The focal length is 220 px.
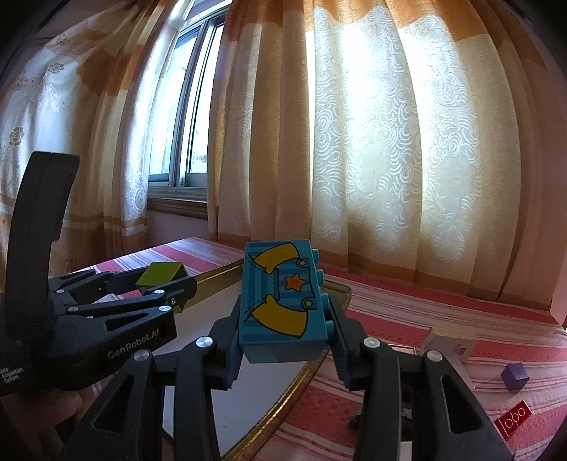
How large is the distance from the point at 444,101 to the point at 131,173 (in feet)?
3.474

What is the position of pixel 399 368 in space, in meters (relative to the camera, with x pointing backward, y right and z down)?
(-0.060, 0.040, 0.044)

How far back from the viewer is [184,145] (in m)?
0.814

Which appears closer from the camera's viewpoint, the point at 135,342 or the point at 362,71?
the point at 135,342

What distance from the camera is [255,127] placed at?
48.2 cm

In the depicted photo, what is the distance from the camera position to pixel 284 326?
0.292 ft

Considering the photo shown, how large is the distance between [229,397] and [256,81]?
24.85 inches

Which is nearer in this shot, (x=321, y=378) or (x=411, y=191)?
(x=321, y=378)

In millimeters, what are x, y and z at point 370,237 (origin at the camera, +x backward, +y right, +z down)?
(-463, 190, -16)

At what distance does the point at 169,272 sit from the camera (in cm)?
16.0

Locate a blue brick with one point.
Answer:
(280, 301)

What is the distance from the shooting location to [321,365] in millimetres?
216

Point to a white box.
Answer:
[454,342]

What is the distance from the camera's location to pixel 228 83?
0.497 meters

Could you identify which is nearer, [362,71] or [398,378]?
[398,378]

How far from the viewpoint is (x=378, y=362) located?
0.209ft

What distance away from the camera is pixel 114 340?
0.067 metres

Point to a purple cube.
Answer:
[515,376]

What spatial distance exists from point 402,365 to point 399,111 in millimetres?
456

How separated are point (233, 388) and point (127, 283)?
0.136 metres

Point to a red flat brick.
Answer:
(514,420)
